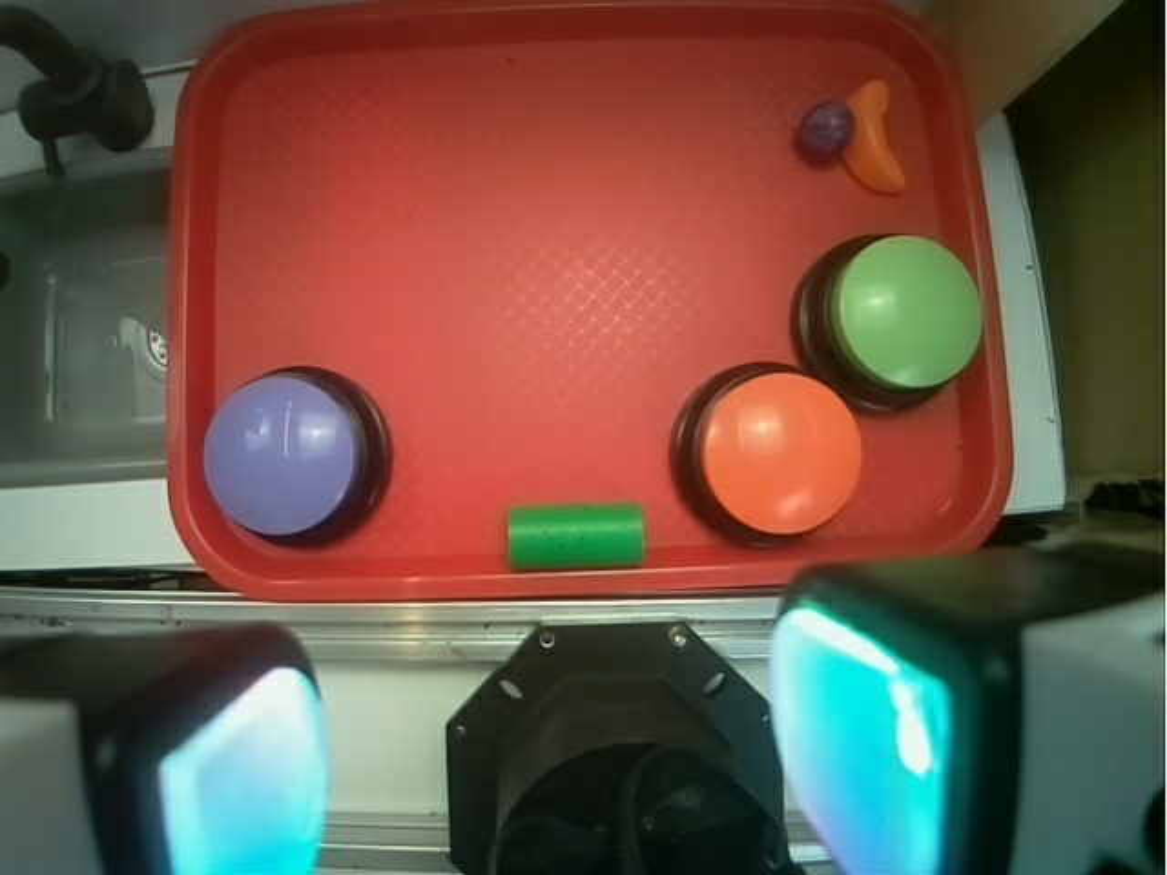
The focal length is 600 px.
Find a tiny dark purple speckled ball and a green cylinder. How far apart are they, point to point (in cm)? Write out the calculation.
Tiny dark purple speckled ball: at (828, 130), depth ≈ 28.6 cm
Green cylinder: at (575, 536), depth ≈ 27.0 cm
Offset across the image ≈ 23.3 cm
Depth offset = 28.6 - 27.0 = 1.6 cm
Total distance = √(offset across the image² + depth offset²) = √(23.3² + 1.6²) = 23.4 cm
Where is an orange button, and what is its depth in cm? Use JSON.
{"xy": [781, 452], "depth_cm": 26.2}
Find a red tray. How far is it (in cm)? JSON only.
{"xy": [546, 217], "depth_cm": 30.3}
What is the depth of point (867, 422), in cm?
29.6
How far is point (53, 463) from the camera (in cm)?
29.0
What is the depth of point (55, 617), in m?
0.284
